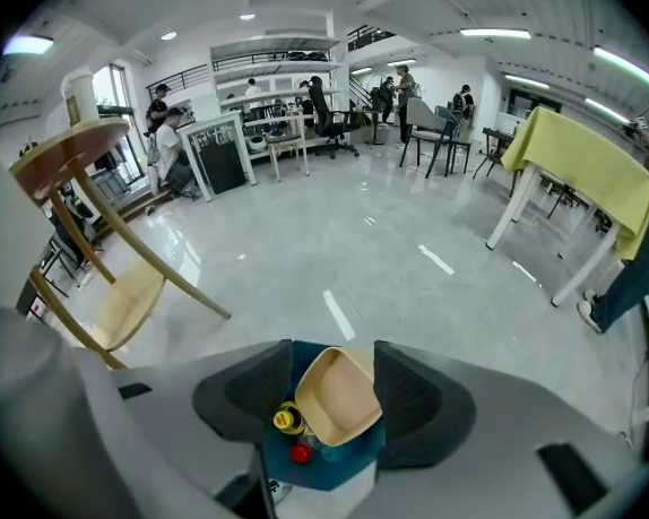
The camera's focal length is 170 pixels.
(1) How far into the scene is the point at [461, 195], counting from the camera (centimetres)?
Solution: 127.3
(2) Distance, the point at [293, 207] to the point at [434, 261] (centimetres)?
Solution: 100.6
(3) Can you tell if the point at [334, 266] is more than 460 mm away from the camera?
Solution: yes
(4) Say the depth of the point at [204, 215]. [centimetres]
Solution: 135.5
